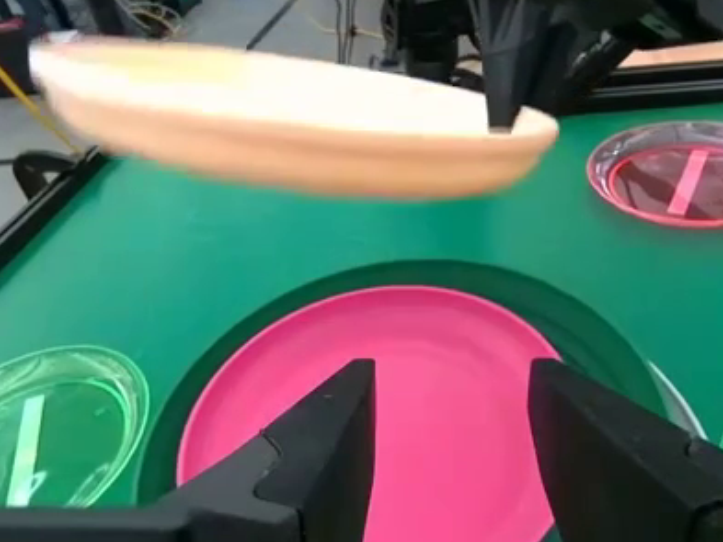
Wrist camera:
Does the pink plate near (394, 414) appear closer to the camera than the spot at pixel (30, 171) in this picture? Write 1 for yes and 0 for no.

1

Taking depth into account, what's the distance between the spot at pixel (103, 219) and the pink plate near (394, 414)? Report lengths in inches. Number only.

15.6

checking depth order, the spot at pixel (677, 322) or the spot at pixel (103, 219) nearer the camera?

spot at pixel (677, 322)

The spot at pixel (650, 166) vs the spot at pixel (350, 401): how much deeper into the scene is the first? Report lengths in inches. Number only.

15.6

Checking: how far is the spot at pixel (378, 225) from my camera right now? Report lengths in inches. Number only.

19.2

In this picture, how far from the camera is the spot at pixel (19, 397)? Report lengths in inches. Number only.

15.5

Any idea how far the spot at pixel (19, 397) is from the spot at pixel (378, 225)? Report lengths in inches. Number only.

11.0

